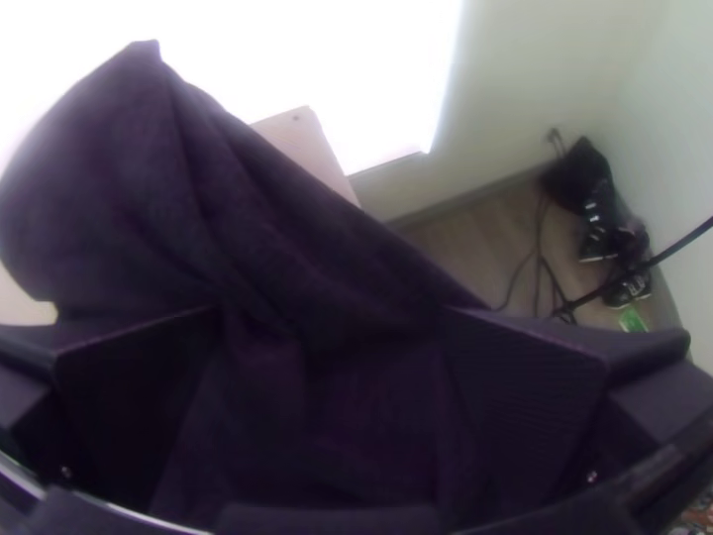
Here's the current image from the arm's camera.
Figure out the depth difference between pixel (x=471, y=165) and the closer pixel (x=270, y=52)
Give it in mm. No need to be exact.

600mm.

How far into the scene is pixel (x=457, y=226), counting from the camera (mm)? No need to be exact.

1301mm.

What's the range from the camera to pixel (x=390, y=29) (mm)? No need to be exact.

448mm.

